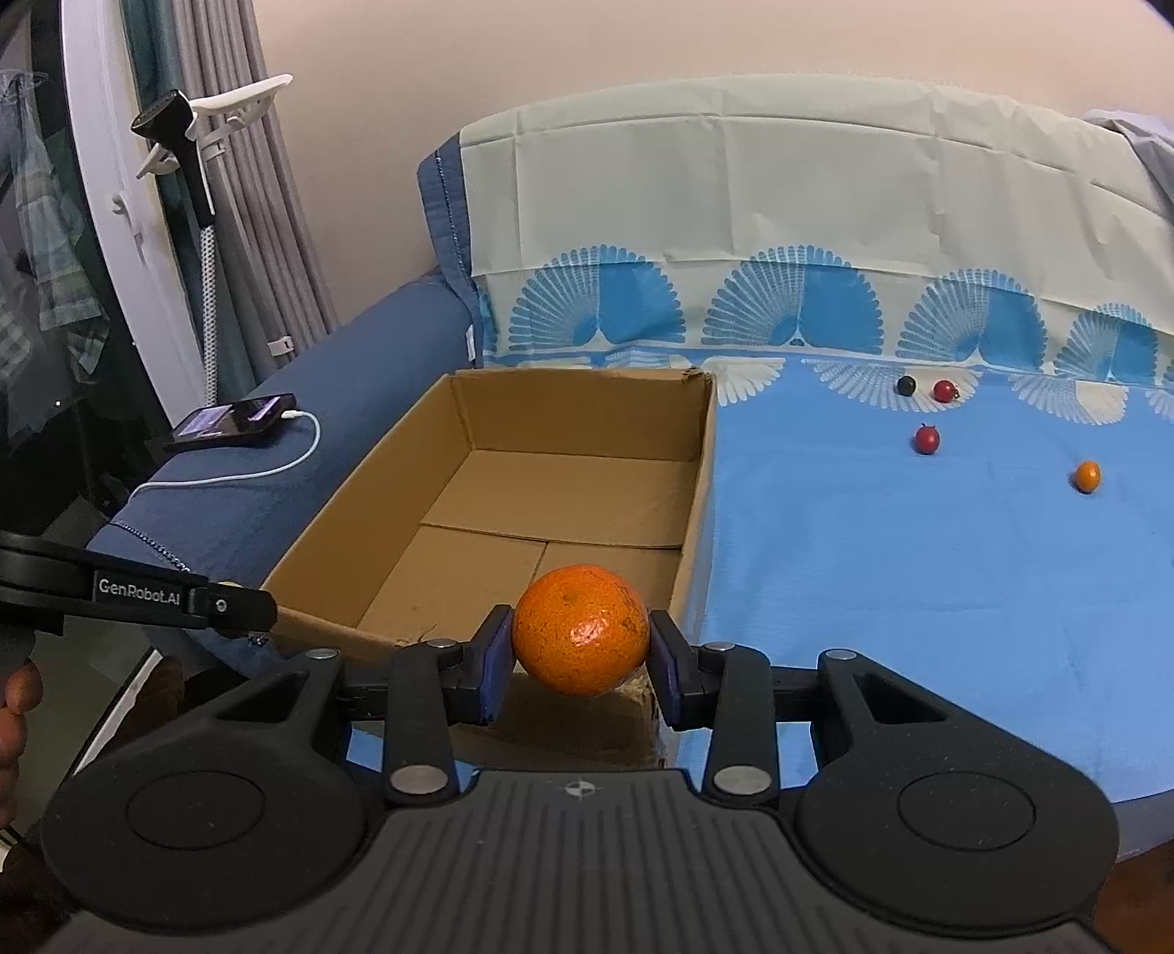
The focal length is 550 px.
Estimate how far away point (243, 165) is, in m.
0.79
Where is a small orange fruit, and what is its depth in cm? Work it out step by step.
Position in the image: (580, 624)
Opposite edges: (532, 582), (626, 677)
Span in the image = sqrt((626 - 532)^2 + (677 - 582)^2) = 134 px
Physical span: about 3.3 cm
Distance = focal length * physical span / span in the image = 550 * 3.3 / 134 = 13.5 cm
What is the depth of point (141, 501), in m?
0.40
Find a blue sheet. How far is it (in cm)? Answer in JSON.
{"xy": [1017, 594], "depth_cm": 37.0}
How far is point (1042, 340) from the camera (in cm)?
60.6
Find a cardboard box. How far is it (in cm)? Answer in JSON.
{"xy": [507, 478], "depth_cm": 57.5}
